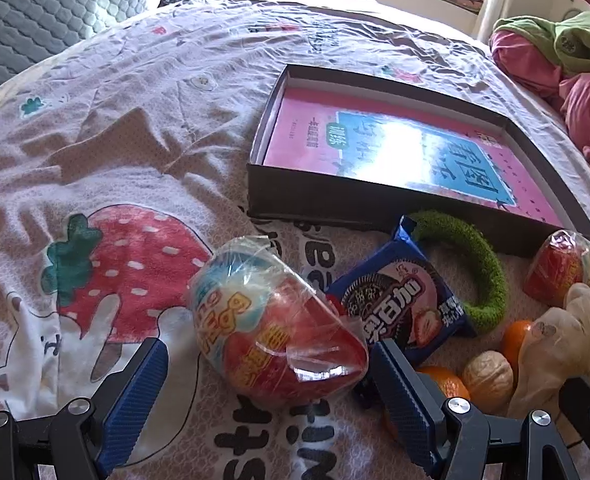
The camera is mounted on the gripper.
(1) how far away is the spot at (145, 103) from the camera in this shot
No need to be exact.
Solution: 0.25 m
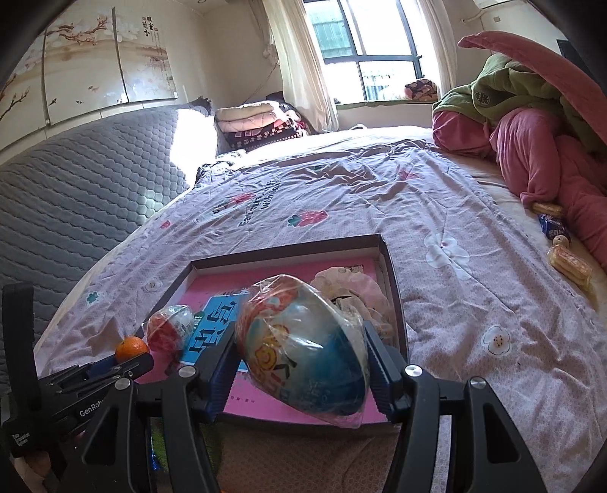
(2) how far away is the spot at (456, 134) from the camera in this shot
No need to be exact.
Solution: 0.58 m
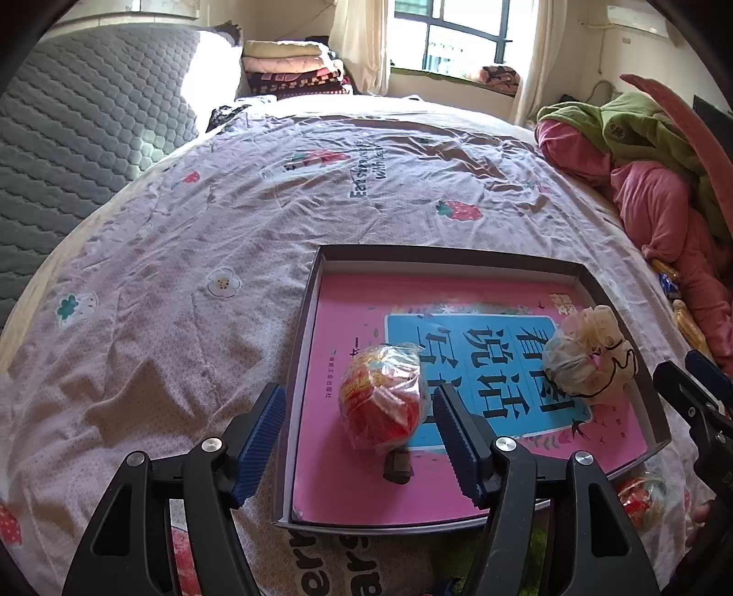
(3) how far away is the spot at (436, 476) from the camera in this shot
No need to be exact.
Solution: 0.15 m
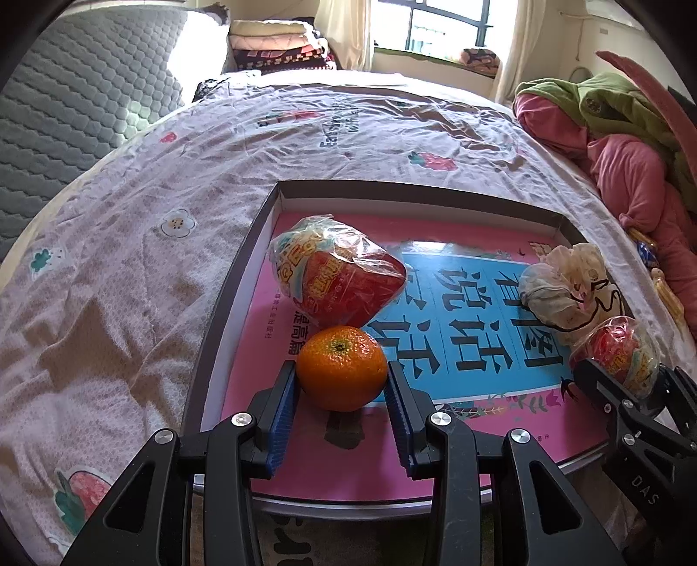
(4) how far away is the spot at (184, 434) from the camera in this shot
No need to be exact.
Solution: 0.08 m
